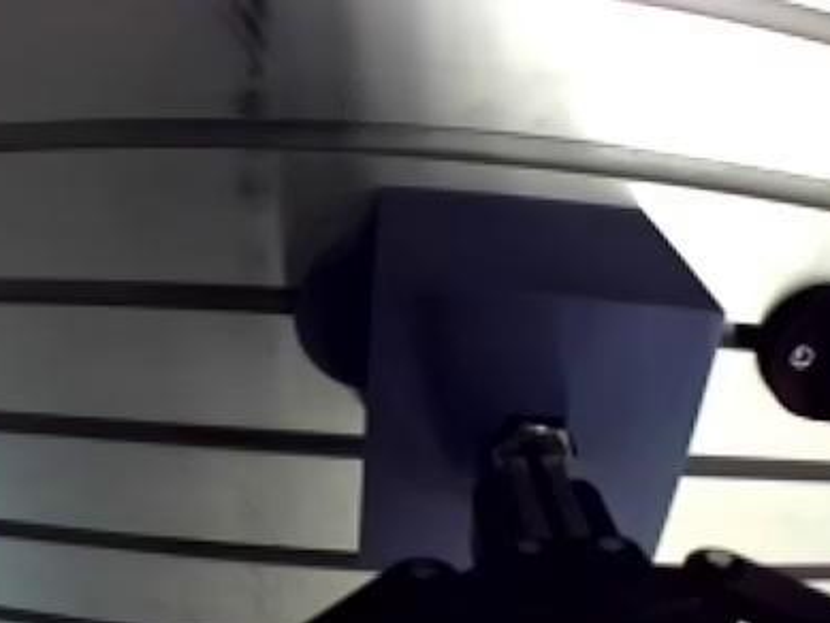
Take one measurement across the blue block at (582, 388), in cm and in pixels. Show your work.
Actual size ≈ 7.3 cm
Endpoints: (368, 376), (701, 396)
Size in pixels = √((701 - 368)² + (396 - 376)²) = 334 px
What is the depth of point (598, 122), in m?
0.206
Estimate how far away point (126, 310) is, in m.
0.241
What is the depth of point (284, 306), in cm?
24.4
